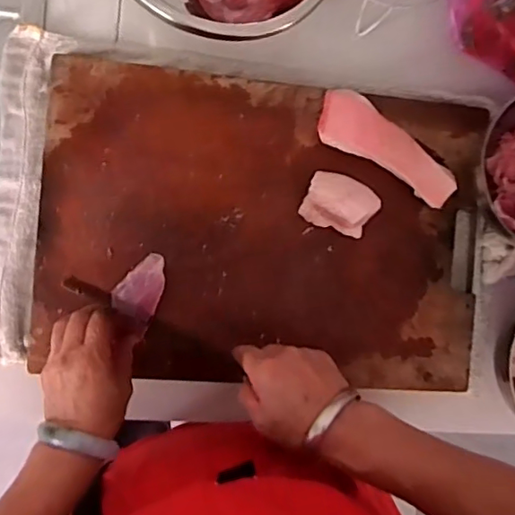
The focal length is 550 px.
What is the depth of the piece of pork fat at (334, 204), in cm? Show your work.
Endpoints: (310, 180), (379, 210)
Physical size ≈ 7.4 cm
Size in pixels = √((379 - 310)² + (210 - 180)²) = 75 px
Depth = focal length · physical size / size in pixels = 550 · 7.4 / 75 = 54.3 cm
